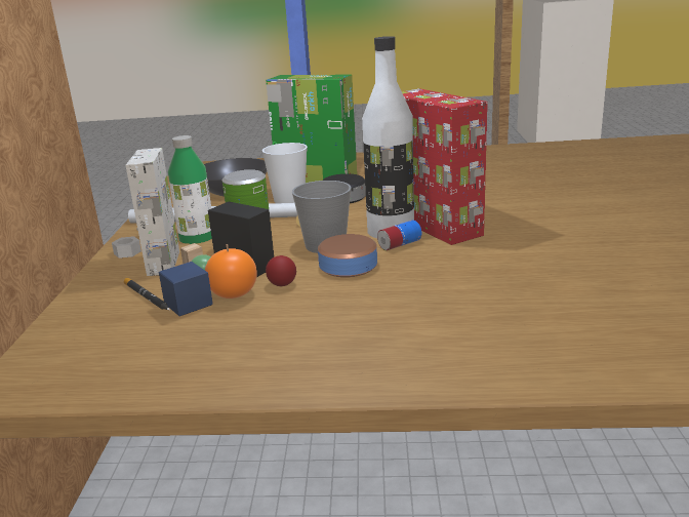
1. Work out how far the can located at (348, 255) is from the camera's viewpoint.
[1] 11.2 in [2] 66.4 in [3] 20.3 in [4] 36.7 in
[4]
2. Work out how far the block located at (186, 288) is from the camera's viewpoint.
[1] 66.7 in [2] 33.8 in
[2]
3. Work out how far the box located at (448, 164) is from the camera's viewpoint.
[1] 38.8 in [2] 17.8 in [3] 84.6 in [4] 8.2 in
[1]
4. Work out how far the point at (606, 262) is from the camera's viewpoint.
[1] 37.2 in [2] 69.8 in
[1]
